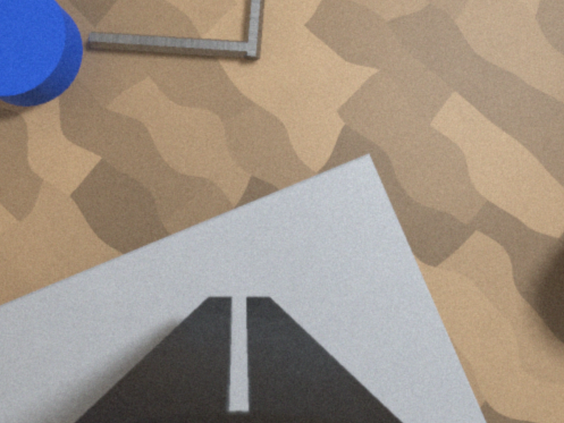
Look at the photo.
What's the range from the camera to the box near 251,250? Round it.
About 18 cm

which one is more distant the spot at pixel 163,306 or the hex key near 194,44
The hex key near 194,44

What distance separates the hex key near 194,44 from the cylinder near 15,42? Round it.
About 8 cm

